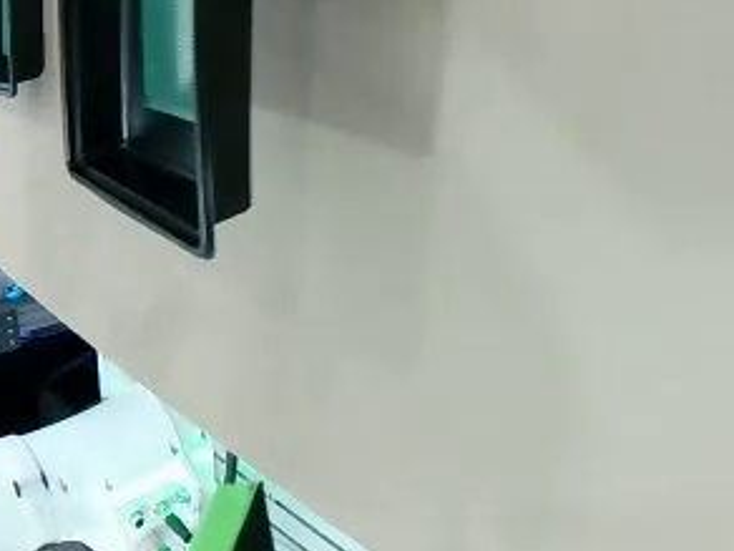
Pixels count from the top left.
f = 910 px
In the real scene, the spot at pixel (725,323) and the spot at pixel (637,496) are separated by 0.08 m, point to point.
The straight-line distance between the spot at pixel (687,333) and the spot at pixel (131,189) is 0.25 m.
The distance from the camera to the spot at pixel (242,205) is 0.36 m.
In camera coordinates, the spot at pixel (637,496) has a depth of 0.32 m.
The scene depth at the spot at pixel (687,333) is 0.29 m.
From the lens, the spot at pixel (591,230) is about 0.31 m away.
In camera coordinates, the spot at pixel (131,189) has a depth of 0.40 m.
